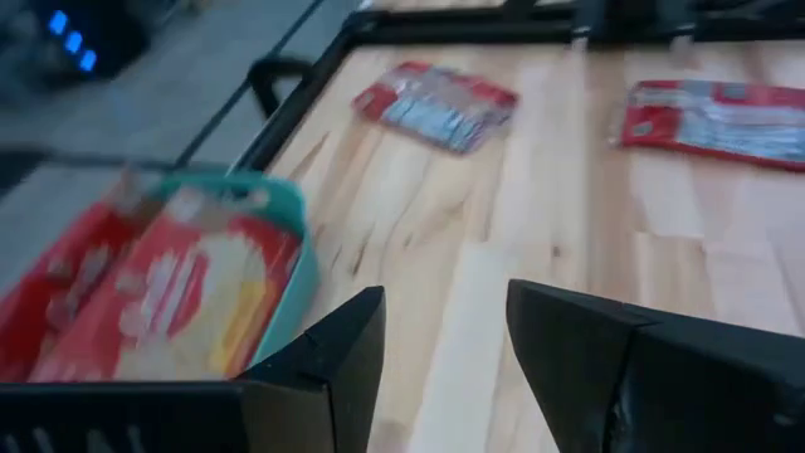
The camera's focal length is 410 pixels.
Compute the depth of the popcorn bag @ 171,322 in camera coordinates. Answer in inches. 9.2 in
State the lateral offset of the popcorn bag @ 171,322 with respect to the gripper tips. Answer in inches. 5.7 in left
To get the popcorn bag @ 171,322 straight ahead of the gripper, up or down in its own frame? down
